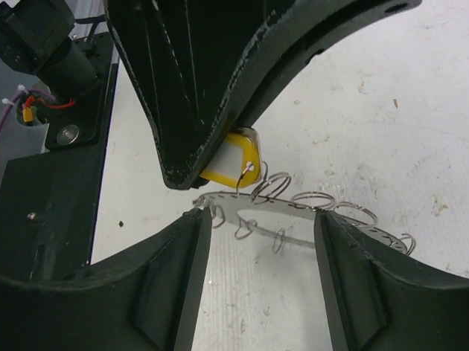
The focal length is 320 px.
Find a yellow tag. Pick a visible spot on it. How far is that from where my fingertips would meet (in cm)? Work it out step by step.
Where the fingertips would meet: pixel (261, 217), depth ≈ 14.9 cm
Yellow tag: pixel (238, 156), depth ≈ 12.8 cm
Ahead = object depth − fingertip depth = 12.8 − 14.9 = -2.1 cm
Right of the fingertips ≈ -0.9 cm
Down from the fingertips ≈ -2.7 cm
Straight-line distance = √(ahead² + right² + down²) = √((-2.1)² + (-0.9)² + (-2.7)²) = 3.5 cm
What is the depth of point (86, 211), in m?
0.36
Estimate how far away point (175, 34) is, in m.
0.11
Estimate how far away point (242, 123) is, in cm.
12.8
